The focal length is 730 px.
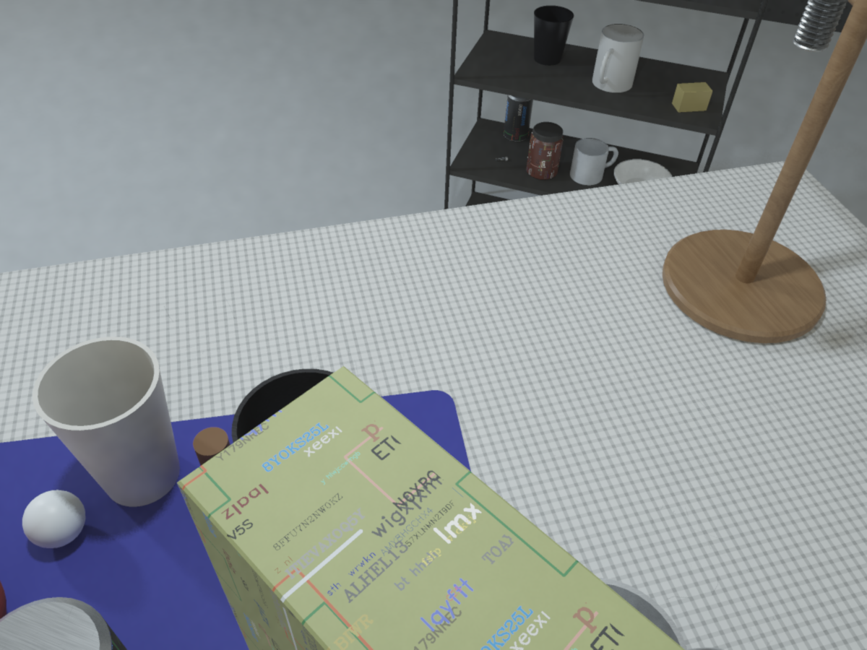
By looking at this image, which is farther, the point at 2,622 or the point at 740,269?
the point at 740,269

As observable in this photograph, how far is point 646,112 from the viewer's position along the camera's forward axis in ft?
5.099

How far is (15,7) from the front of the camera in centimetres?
295.9

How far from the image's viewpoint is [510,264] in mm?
706

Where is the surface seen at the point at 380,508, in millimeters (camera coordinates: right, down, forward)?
(-14, 48, 190)

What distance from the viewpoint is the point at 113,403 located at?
515 mm

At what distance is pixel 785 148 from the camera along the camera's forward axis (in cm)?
238.3

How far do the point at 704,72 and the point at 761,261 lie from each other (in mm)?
1195

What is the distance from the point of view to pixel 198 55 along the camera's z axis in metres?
2.717

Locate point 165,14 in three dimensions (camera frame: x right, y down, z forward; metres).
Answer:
(-1.080, -1.252, 2.951)

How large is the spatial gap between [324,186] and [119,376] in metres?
1.739

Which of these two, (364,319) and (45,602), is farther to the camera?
(364,319)

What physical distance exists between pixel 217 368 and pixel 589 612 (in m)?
0.487

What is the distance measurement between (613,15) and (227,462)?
127.48 inches

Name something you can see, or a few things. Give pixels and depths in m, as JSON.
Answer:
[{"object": "cup", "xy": [102, 395], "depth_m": 0.507}]

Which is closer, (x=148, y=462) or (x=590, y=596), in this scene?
(x=590, y=596)

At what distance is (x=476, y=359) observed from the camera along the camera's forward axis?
2.041 ft

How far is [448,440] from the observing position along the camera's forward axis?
563 mm
